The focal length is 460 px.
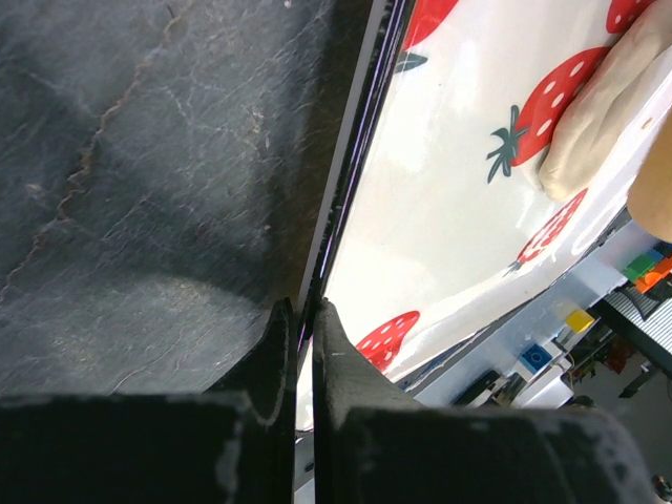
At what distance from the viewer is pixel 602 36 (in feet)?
0.501

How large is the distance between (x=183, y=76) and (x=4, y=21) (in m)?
0.027

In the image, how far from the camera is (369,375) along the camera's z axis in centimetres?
8.8

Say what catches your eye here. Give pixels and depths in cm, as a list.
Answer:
- dough (611, 105): 17.9 cm
- tray (448, 210): 18.0 cm

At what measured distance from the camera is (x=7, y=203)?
0.244 feet

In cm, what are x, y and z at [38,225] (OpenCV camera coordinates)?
(-5.5, -0.5, 8.1)

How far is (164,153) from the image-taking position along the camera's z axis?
3.44 inches

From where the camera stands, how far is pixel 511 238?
253 millimetres

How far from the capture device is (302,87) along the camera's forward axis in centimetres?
9.7

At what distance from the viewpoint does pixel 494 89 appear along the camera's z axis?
0.138 m

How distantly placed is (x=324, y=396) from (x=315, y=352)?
0.024 m

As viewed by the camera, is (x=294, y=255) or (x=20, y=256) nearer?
(x=20, y=256)

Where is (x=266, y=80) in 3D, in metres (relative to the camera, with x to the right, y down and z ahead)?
(-0.014, -0.034, 0.090)

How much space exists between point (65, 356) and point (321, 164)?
80 millimetres

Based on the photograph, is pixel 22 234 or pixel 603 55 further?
pixel 603 55

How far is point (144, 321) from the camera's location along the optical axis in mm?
118

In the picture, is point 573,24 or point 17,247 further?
point 573,24

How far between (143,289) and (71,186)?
0.118 ft
